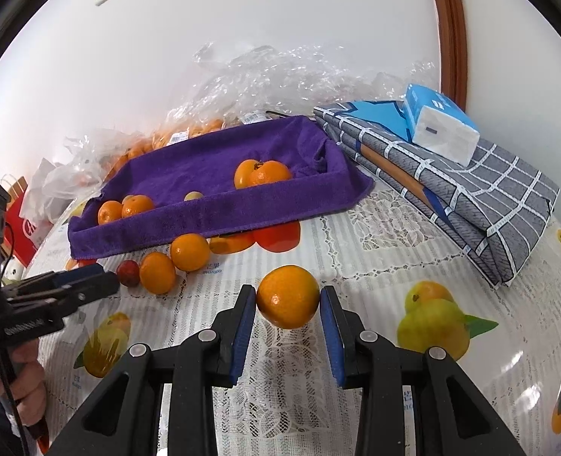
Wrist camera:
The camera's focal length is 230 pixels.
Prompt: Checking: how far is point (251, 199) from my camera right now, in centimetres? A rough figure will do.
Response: Point (251, 199) sits about 20 centimetres away.

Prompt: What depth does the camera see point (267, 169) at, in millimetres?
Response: Close to 207 millimetres.

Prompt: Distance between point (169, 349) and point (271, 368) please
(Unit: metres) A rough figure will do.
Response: About 0.07 metres.

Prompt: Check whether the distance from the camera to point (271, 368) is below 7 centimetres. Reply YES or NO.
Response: NO

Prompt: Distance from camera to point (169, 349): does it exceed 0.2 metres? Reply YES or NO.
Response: NO

